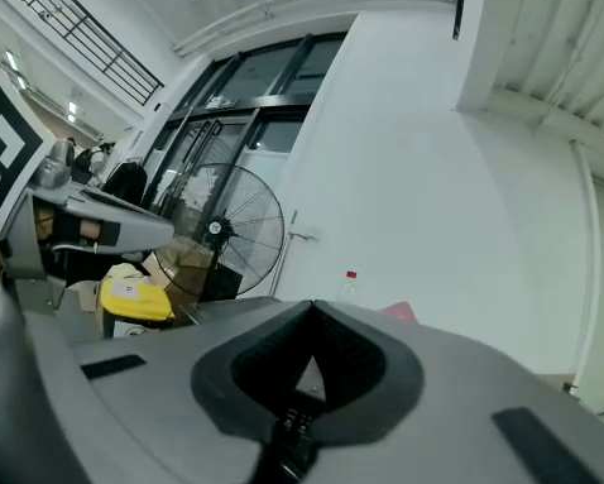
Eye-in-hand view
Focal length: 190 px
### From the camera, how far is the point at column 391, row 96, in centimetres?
110.8 centimetres.

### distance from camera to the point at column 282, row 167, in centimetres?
175.3 centimetres.

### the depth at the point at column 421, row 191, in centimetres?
96.0 centimetres.

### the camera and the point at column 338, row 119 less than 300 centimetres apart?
Yes.

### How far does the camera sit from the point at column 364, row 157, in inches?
44.0 inches.

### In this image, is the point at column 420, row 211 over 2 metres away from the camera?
No.

